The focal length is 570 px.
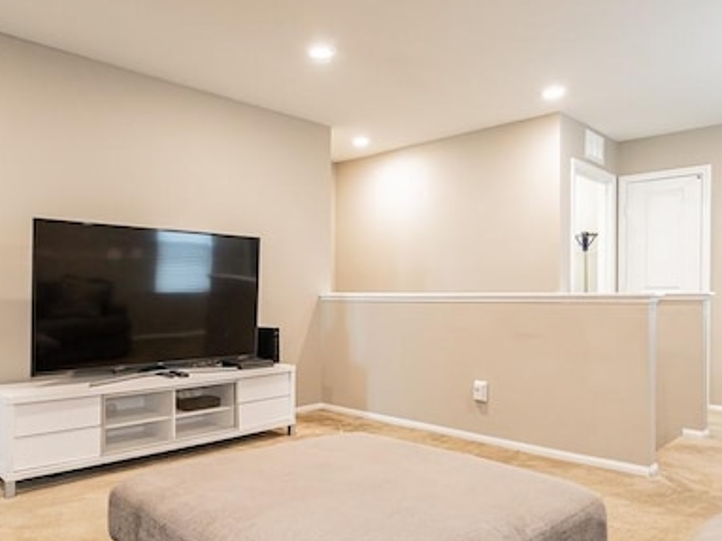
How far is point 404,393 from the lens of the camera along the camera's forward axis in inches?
165

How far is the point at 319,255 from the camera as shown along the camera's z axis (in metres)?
4.79

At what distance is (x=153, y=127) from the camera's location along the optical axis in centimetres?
372

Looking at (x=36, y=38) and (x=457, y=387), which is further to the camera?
(x=457, y=387)

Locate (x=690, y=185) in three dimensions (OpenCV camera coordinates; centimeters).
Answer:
(291, -74, 528)

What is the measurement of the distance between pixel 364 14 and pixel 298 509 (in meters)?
2.54

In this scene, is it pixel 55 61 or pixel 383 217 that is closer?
pixel 55 61

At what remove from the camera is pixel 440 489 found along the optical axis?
4.64 feet

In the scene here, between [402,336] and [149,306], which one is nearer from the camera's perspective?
[149,306]

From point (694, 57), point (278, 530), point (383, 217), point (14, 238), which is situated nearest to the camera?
point (278, 530)

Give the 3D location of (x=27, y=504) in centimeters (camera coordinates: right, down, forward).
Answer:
(-155, 108, 253)

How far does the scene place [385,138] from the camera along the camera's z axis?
17.4ft

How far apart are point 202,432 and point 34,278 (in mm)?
1334

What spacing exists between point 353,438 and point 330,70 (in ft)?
8.54

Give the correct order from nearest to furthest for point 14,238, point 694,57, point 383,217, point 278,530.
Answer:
point 278,530
point 14,238
point 694,57
point 383,217

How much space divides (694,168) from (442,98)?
100 inches

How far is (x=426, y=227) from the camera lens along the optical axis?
5400 mm

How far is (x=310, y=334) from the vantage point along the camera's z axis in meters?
4.69

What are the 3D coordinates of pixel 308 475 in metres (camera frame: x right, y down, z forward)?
(-0.14, 0.54, 1.48)

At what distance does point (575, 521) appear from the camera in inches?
54.0

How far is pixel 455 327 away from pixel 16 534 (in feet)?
9.03

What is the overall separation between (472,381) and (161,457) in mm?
2032

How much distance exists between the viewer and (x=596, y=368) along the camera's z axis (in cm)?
331
